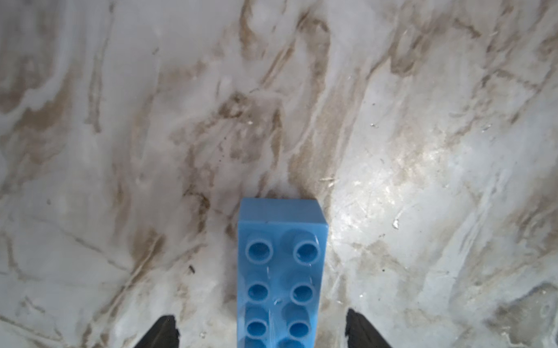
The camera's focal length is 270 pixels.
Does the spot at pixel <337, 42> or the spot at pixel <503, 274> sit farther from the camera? I think the spot at pixel <503, 274>.
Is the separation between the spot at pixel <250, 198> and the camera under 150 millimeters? Yes.
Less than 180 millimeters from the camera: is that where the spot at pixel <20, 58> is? Yes.
